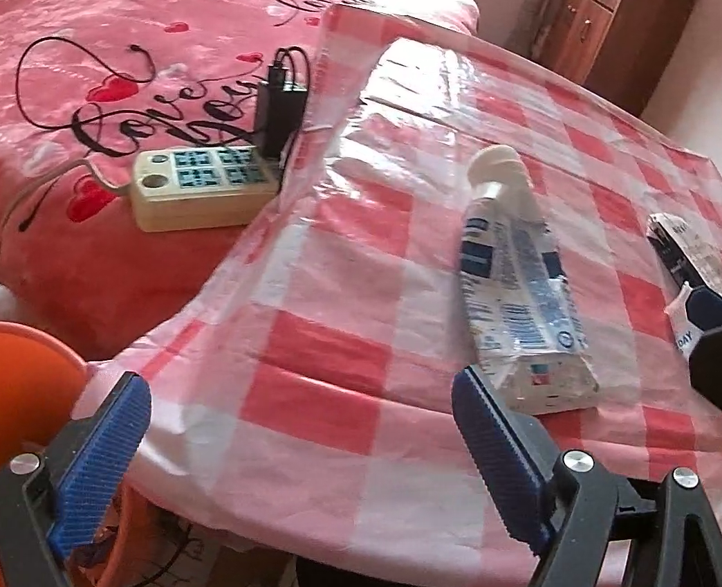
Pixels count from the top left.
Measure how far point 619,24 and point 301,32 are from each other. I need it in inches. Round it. 52 inches.
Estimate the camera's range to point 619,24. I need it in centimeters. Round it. 114 centimeters.
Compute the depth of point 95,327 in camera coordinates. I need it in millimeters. 331 millimeters.
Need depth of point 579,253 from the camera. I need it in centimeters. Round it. 28 centimeters.
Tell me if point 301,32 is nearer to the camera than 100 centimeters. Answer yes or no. Yes.
